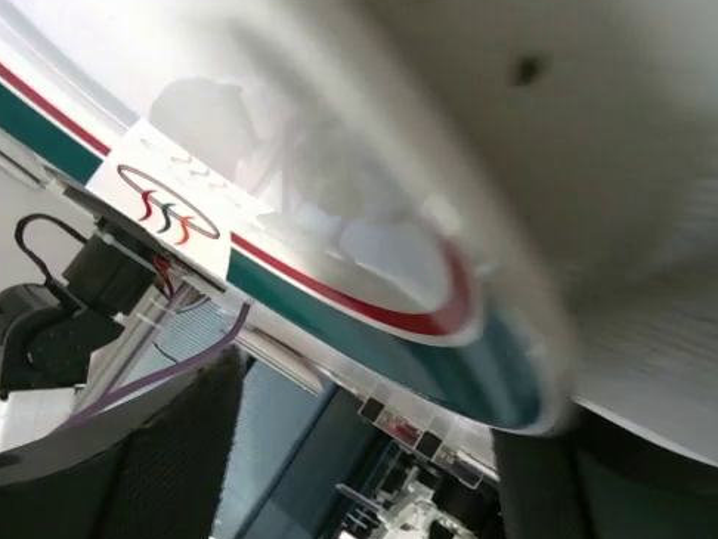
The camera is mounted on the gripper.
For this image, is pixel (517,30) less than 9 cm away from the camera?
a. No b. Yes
b. Yes
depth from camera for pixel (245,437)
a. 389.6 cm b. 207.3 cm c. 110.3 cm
a. 389.6 cm
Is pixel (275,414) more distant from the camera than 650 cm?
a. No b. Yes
a. No
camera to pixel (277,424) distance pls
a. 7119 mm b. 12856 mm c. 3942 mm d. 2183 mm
c. 3942 mm
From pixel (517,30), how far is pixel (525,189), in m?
0.022 m
